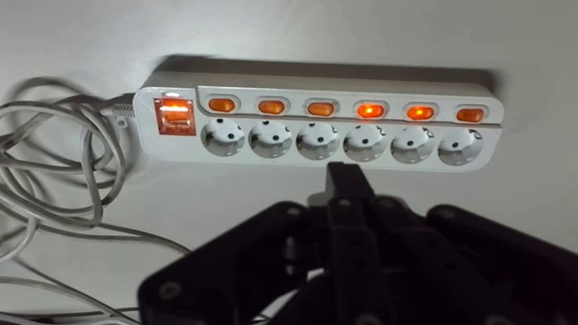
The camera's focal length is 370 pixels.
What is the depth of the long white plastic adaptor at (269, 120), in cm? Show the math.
True span ≈ 31.2 cm
Edges: (136, 115), (501, 129)
Span in pixels = √((501 - 136)² + (129 - 115)²) = 365 px
Depth = focal length × true span / span in pixels = 370 × 31.2 / 365 = 31.6 cm
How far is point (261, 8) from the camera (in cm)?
30.4
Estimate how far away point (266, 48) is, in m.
0.32
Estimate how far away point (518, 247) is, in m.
0.10
